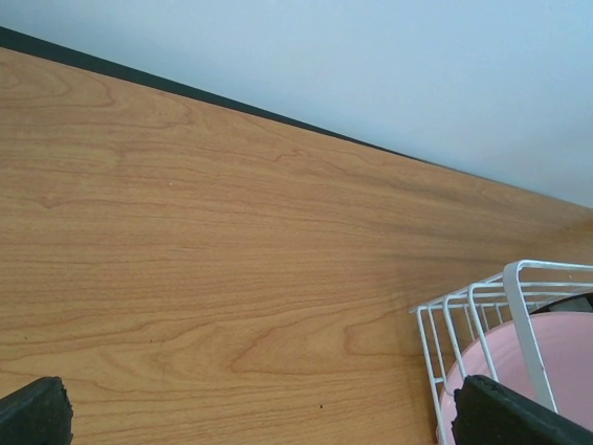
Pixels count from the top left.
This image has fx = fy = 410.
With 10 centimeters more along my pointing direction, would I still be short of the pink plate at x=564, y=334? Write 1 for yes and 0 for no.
1
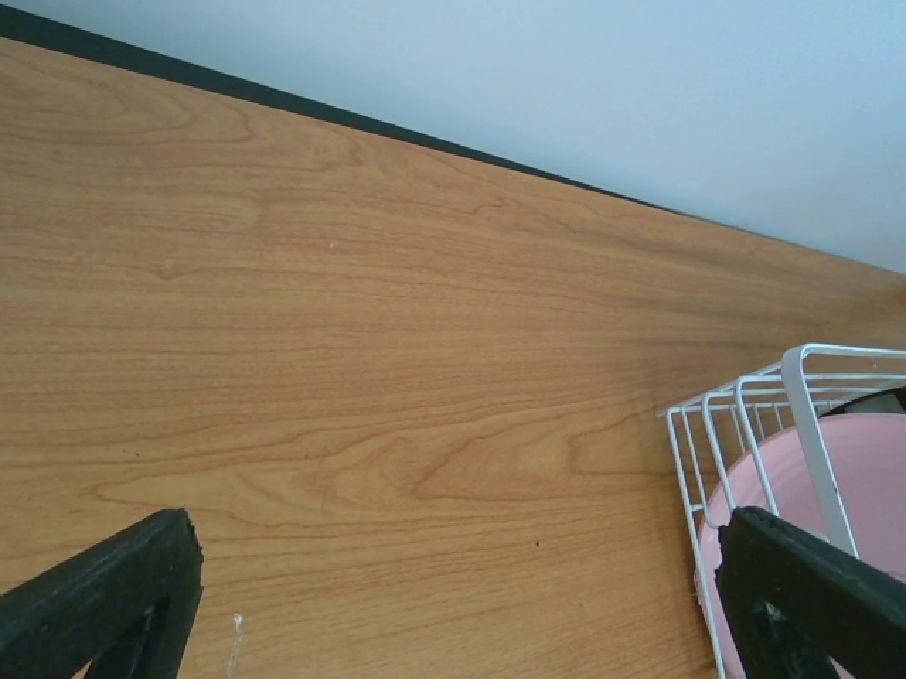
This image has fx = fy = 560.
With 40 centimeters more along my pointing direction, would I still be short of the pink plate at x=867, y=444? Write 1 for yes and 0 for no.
0
